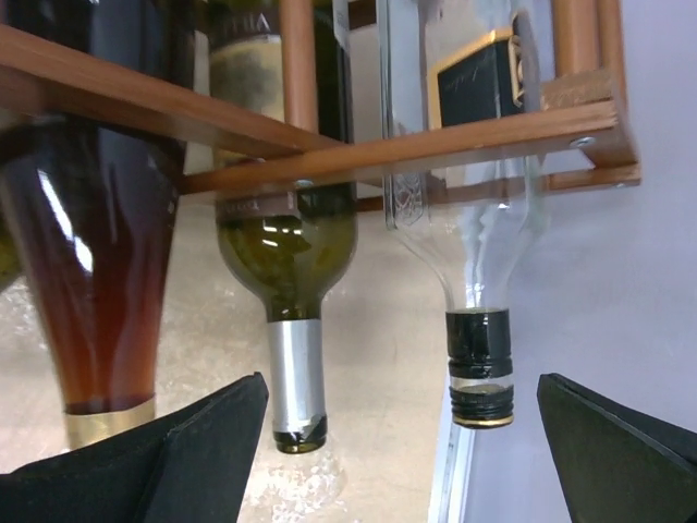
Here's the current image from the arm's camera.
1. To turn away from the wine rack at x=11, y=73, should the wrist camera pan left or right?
right
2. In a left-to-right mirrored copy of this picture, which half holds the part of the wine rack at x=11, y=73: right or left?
right
